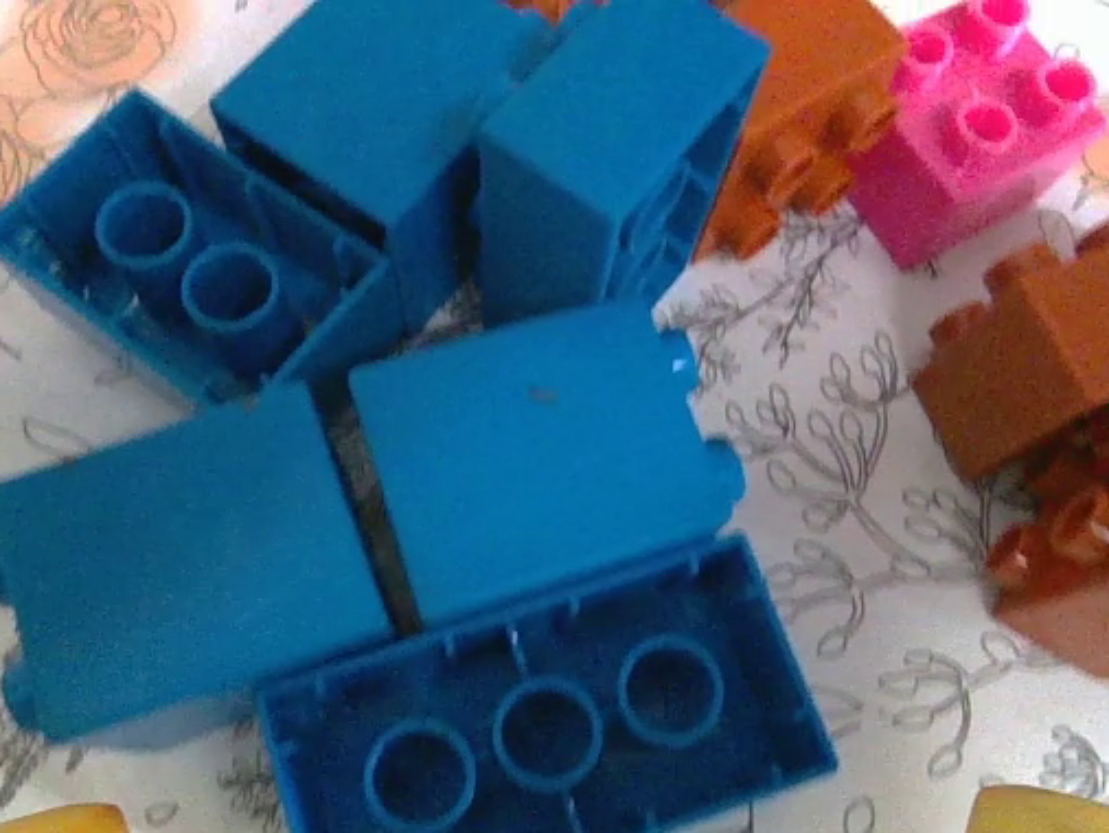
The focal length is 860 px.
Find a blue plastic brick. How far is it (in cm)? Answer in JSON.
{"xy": [459, 766], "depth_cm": 10.5}
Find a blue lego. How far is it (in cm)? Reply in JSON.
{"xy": [603, 158], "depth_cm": 9.4}
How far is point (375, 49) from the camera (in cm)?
11.5
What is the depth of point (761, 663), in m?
0.11
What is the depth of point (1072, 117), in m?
0.13
